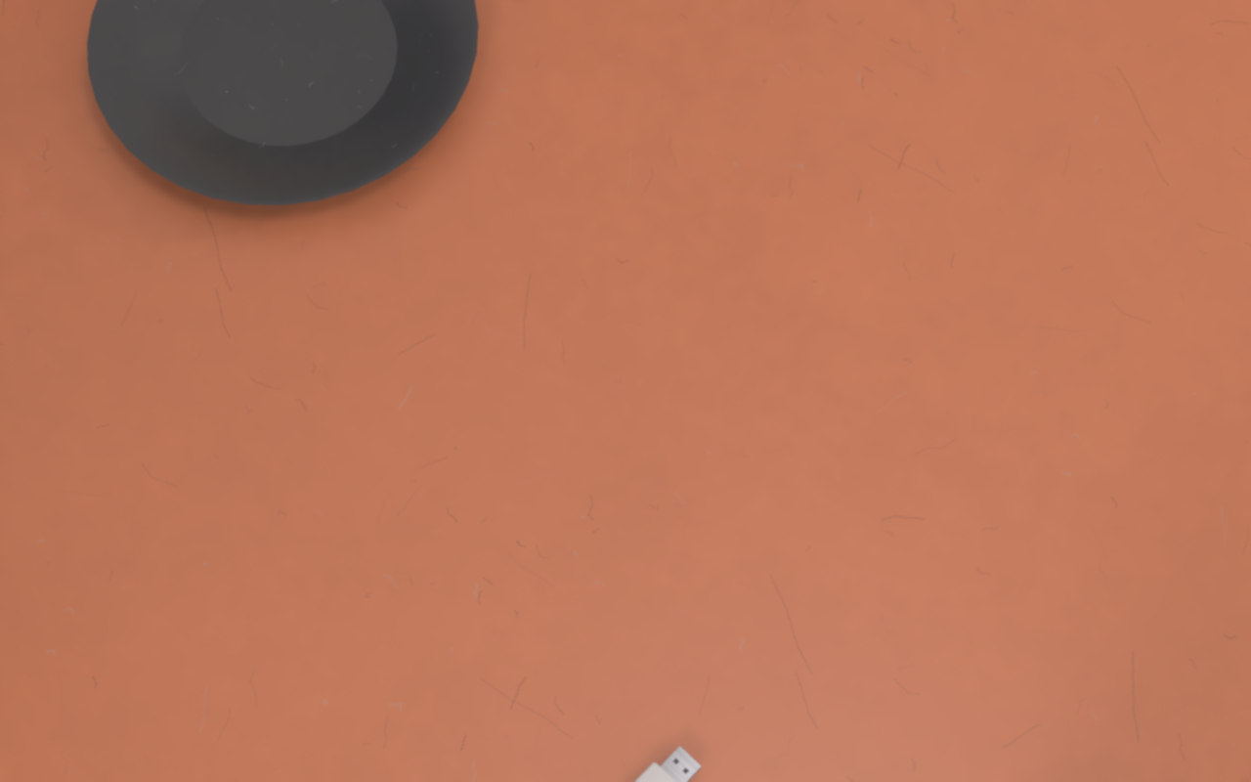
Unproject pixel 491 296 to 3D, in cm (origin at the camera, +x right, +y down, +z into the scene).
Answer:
(-6.0, -4.2, 79.7)

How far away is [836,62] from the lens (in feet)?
2.780

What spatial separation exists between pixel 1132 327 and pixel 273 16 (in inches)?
16.59

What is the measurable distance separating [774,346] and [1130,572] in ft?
0.585

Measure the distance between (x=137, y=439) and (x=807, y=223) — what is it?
1.018 ft

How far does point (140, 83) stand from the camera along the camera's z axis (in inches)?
32.42

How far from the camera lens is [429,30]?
2.749 feet

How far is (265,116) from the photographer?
82.7cm

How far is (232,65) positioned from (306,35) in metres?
0.037

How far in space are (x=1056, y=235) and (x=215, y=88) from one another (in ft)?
1.286

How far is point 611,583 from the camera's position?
0.746 meters

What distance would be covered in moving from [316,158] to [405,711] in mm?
255

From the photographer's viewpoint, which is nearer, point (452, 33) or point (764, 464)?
point (764, 464)

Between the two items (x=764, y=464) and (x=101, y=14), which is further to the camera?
(x=101, y=14)

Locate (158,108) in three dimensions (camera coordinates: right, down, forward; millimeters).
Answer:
(-213, -129, 820)

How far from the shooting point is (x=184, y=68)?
836 mm

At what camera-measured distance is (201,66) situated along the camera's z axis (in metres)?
0.837

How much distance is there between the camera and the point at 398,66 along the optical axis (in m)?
0.837

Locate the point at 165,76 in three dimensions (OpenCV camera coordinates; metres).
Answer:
(-0.213, -0.145, 0.831)

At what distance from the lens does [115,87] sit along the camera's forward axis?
2.683 ft
